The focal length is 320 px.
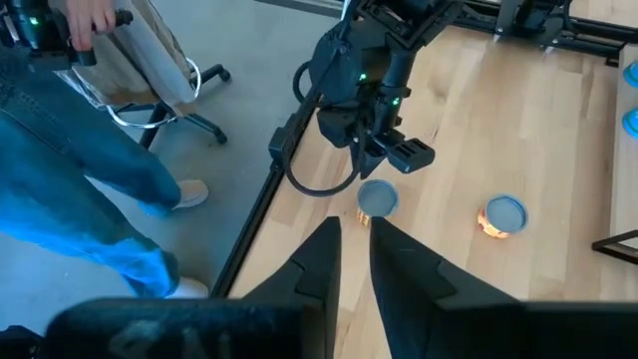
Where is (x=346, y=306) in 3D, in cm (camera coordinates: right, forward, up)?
(4.4, 48.6, -19.5)

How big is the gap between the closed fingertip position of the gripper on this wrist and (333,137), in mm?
282

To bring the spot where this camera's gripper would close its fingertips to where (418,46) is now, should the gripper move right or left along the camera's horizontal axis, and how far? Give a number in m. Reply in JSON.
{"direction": "right", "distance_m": 0.091}

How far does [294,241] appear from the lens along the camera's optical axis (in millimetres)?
533

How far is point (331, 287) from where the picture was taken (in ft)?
0.22

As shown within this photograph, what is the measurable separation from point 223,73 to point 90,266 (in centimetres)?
110.8

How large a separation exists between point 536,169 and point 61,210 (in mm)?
1066

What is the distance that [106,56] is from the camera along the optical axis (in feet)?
3.20

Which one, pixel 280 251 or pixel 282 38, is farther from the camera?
pixel 282 38

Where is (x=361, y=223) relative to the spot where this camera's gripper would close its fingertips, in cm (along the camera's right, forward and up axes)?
(6.3, 42.9, -5.8)

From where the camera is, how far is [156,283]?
1.17 m

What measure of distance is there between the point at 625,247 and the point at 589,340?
0.61 meters

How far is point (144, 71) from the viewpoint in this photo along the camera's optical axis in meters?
1.05

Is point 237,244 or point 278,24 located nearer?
point 237,244

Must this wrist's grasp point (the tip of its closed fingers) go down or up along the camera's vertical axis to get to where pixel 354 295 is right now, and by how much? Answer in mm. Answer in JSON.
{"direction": "down", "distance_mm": 162}

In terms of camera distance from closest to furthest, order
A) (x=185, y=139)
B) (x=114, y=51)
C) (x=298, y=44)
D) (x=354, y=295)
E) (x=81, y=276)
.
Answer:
(x=354, y=295) < (x=114, y=51) < (x=81, y=276) < (x=185, y=139) < (x=298, y=44)

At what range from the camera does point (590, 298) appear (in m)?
0.47

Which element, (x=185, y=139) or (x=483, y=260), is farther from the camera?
(x=185, y=139)

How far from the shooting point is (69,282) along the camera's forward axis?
132.5 centimetres

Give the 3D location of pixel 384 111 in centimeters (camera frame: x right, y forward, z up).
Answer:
(8.2, 39.2, 8.1)

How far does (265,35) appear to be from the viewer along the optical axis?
187.2 cm

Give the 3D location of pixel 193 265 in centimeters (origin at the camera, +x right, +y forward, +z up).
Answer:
(-51.0, 132.9, -36.4)

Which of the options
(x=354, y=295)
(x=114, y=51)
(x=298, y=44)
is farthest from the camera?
(x=298, y=44)

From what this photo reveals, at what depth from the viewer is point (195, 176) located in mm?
1503

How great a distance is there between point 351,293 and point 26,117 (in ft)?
2.63

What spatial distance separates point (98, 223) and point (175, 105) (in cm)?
51.7

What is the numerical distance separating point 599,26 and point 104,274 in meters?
1.77
